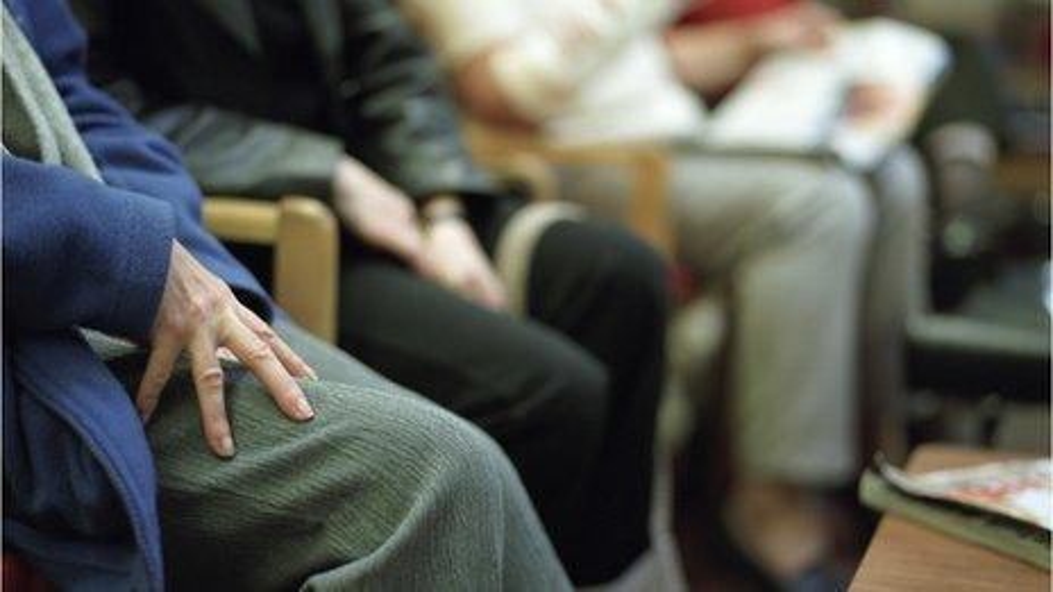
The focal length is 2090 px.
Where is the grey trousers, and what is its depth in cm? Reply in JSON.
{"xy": [797, 293], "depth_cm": 327.5}
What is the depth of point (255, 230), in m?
2.378
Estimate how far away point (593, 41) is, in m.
3.185
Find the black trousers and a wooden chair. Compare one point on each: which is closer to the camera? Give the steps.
Black trousers: at (541, 375), depth ≈ 244.3 cm
Wooden chair: at (591, 155), depth ≈ 319.5 cm
Comparison: 244.3 < 319.5
Answer: black trousers
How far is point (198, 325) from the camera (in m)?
1.949
